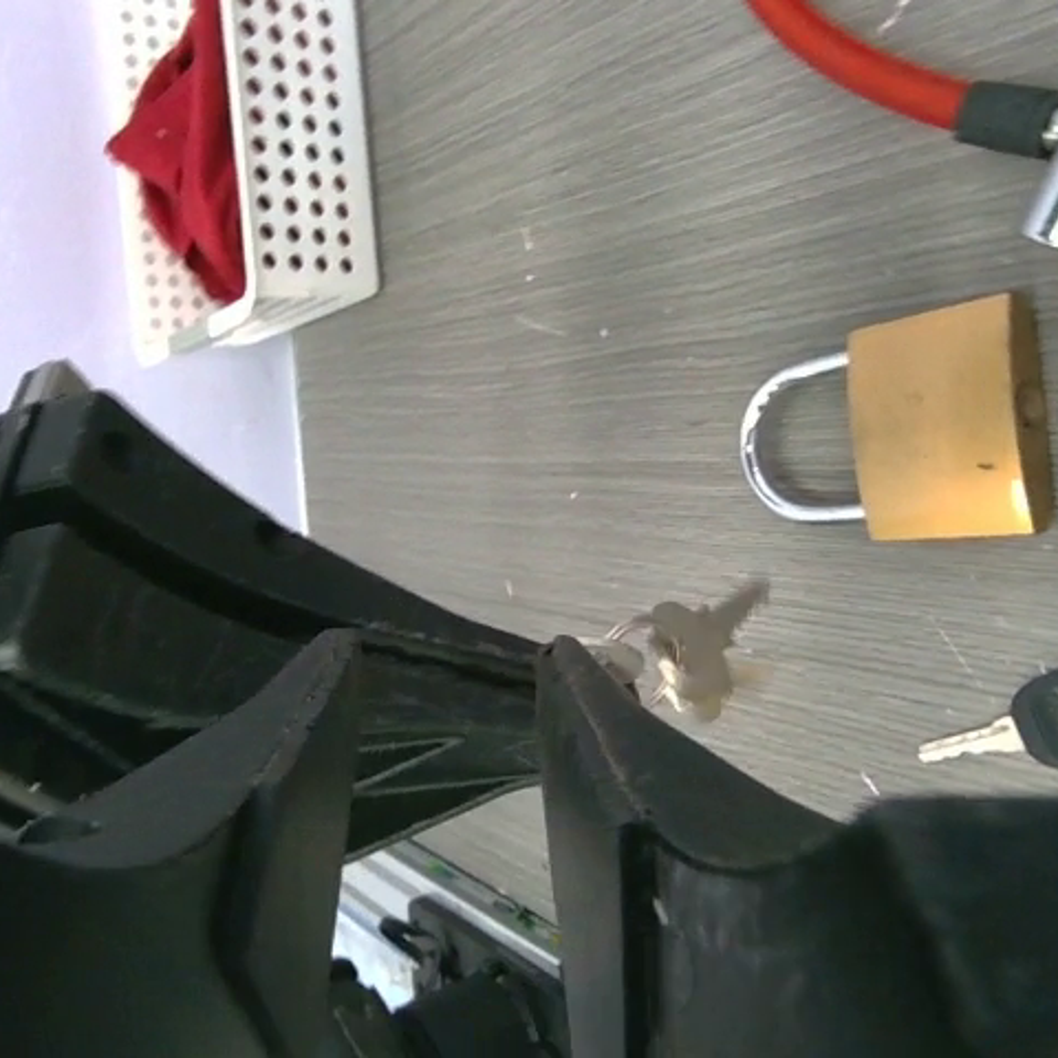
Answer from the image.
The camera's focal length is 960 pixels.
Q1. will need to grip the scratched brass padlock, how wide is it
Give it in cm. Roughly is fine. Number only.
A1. 6

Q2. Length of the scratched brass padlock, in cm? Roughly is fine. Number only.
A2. 10

